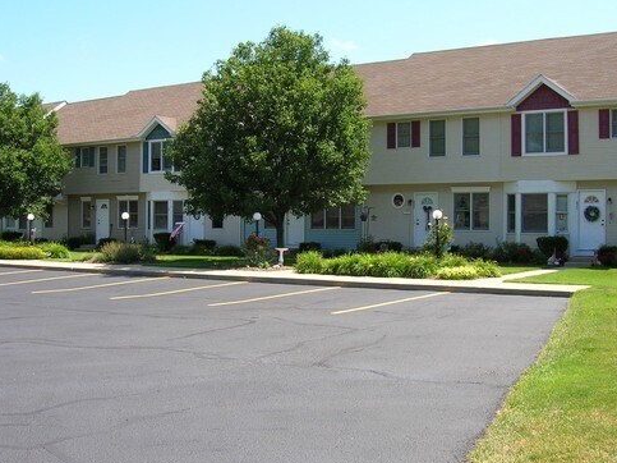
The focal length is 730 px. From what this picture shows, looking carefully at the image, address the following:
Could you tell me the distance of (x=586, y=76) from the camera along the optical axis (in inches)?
1051

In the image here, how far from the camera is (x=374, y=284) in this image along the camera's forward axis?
742 inches

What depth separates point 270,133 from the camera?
2471 cm

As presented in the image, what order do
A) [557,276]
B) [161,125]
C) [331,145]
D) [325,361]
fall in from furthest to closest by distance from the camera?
[161,125], [331,145], [557,276], [325,361]

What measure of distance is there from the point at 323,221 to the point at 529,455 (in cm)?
2688

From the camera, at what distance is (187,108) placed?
37.6 m

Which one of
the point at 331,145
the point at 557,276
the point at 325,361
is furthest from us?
the point at 331,145

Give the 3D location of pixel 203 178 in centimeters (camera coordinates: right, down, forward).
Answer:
(-354, -180, 2489)

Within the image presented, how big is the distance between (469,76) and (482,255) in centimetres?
805

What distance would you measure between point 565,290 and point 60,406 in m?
12.1

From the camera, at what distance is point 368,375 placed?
8431 millimetres

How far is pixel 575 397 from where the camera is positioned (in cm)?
673

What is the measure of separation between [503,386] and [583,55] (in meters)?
24.1

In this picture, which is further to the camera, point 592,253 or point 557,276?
point 592,253

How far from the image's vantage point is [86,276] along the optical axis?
22827 millimetres

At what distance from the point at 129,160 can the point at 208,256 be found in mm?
8785

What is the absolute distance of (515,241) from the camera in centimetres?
2719

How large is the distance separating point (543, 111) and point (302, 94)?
352 inches

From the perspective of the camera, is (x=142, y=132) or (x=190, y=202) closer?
(x=190, y=202)

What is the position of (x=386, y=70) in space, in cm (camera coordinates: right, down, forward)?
(362, -744, 3384)

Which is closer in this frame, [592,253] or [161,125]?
[592,253]

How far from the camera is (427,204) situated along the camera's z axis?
96.3 feet

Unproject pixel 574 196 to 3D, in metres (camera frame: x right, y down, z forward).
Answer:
(9.53, -1.26, 26.01)
